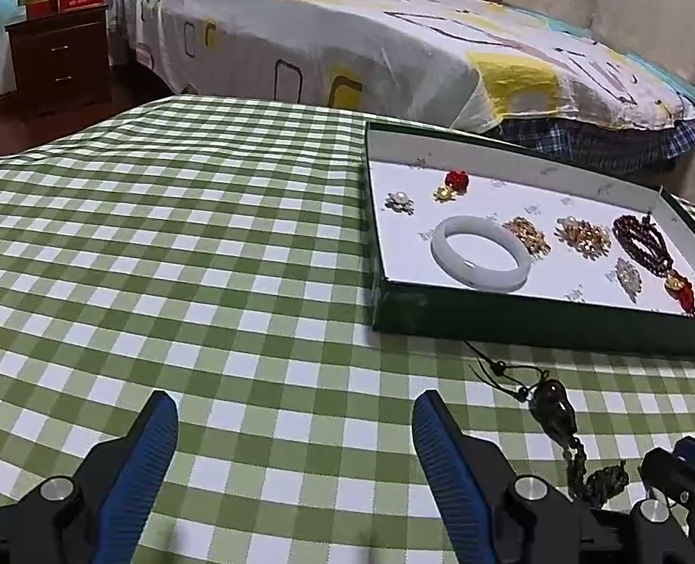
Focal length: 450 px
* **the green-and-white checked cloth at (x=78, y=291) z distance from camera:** 8.8 inches
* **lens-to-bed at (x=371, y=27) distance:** 24.6 inches
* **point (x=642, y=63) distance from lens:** 52.5 inches
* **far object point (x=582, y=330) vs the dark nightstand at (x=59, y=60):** the dark nightstand at (x=59, y=60)
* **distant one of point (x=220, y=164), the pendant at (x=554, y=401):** point (x=220, y=164)
